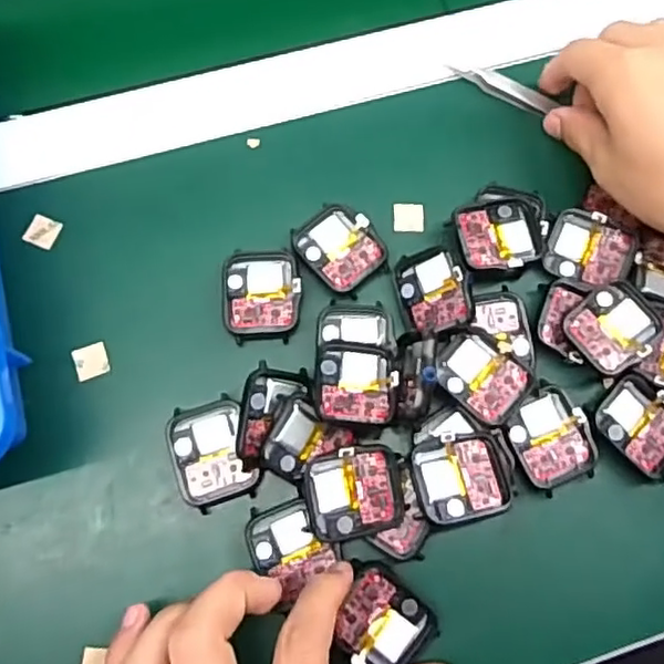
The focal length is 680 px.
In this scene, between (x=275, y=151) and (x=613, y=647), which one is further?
(x=275, y=151)

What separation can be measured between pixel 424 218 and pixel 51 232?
0.20 m

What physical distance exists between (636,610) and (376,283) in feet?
0.63

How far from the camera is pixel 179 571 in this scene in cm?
31.9

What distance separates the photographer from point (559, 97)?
0.37 meters

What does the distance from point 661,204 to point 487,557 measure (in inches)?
7.04

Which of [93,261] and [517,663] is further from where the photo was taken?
[93,261]

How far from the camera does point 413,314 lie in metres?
0.34

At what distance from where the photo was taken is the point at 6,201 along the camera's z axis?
0.36 metres

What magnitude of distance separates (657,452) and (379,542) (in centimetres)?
13.9

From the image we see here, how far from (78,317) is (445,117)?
22.4cm

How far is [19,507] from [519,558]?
0.23 metres

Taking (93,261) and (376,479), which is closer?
(376,479)

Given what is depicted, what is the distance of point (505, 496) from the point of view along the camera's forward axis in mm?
313

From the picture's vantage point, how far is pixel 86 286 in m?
0.35

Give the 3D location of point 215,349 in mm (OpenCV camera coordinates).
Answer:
(-57, 6, 340)

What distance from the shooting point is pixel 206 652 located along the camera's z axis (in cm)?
25.7

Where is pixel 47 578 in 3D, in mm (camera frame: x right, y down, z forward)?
(-126, 107, 318)

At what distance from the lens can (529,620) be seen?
319 millimetres

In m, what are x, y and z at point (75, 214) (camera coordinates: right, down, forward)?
(-0.135, -0.064, 0.361)

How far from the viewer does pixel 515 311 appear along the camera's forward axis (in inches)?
13.24
